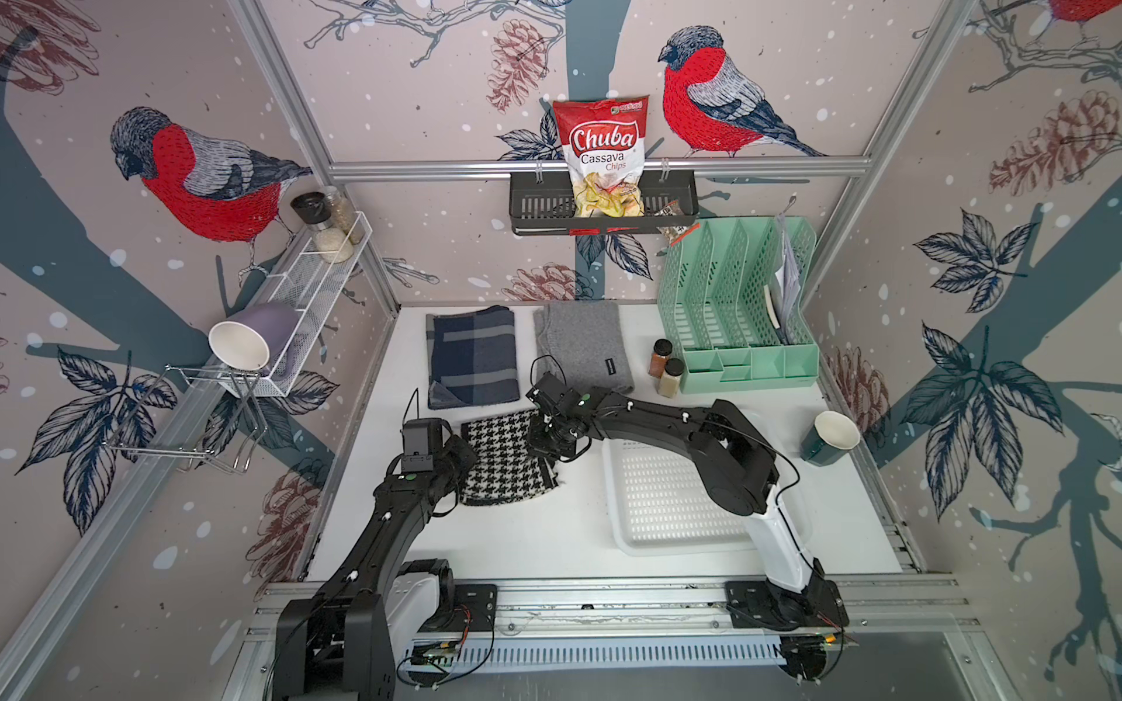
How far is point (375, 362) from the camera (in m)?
1.178
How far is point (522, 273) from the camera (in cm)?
121.8
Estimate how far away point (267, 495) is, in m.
0.787
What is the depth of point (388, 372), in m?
1.087
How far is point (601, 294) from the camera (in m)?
1.268
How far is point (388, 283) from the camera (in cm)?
121.9
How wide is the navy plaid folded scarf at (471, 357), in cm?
22.9
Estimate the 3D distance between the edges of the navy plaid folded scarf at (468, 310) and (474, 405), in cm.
30.0
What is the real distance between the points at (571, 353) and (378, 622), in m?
0.727
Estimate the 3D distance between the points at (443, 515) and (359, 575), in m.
0.247
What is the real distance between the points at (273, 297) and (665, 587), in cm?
87.8
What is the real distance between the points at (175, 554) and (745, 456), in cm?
81.7
